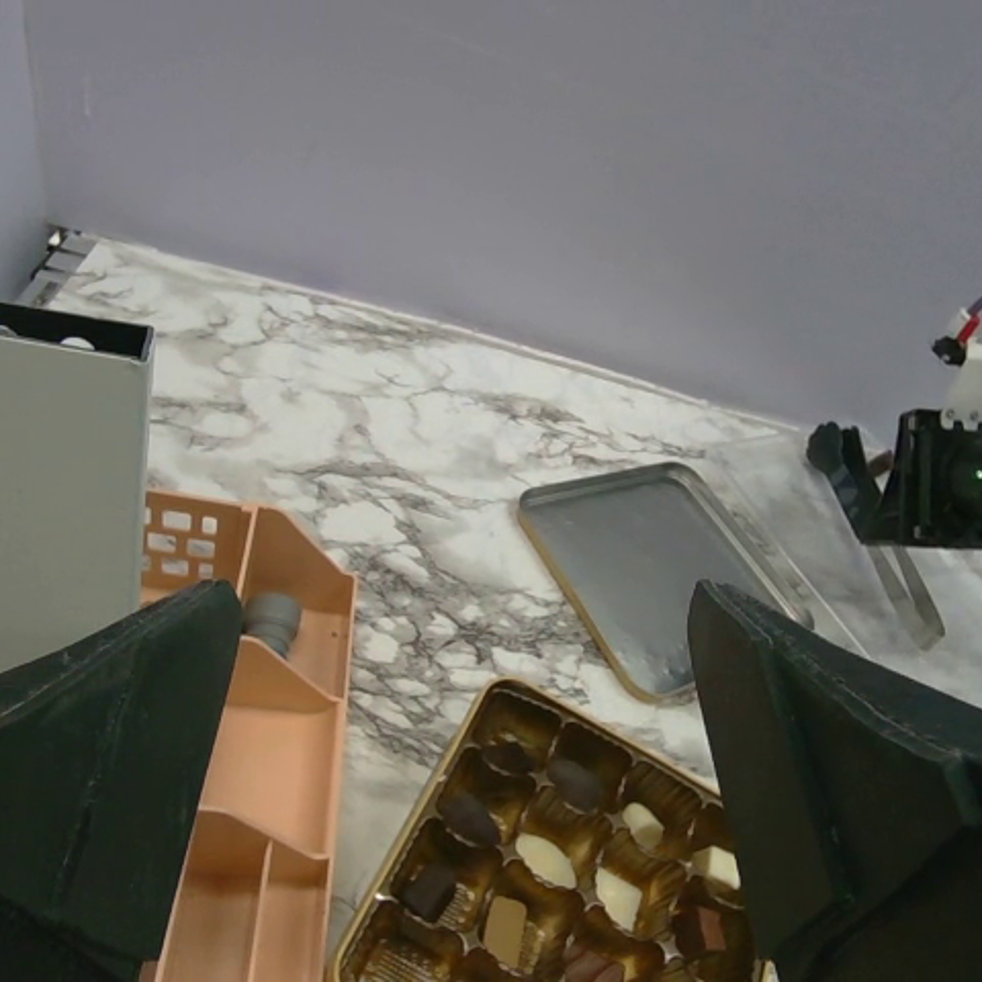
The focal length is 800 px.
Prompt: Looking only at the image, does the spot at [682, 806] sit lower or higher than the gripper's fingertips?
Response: lower

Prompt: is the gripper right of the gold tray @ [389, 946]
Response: yes

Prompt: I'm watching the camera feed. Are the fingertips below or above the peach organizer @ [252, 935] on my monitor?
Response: above

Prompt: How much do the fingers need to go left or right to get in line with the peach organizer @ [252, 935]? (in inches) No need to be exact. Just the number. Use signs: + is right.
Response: -4

